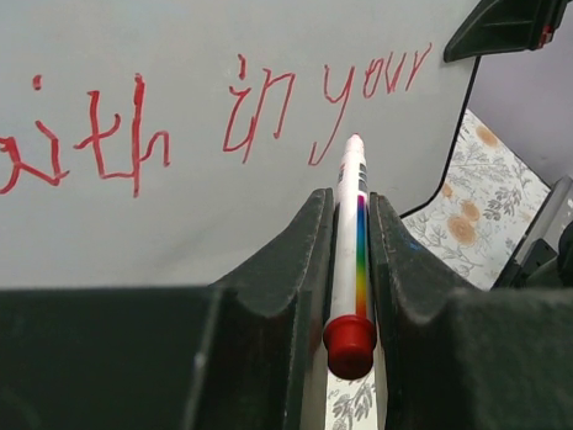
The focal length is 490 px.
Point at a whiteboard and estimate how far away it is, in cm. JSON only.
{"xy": [197, 15], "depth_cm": 21.3}
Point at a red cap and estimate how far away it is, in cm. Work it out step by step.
Location: (350, 335)
Opposite edges: (349, 316), (349, 380)
Size in pixels = 380 - 316 = 64 px
Actual size: about 1.1 cm
Distance = focal length * actual size / size in pixels = 490 * 1.1 / 64 = 8.4 cm
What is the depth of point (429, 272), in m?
0.085
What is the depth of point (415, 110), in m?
0.375
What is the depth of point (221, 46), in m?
0.229
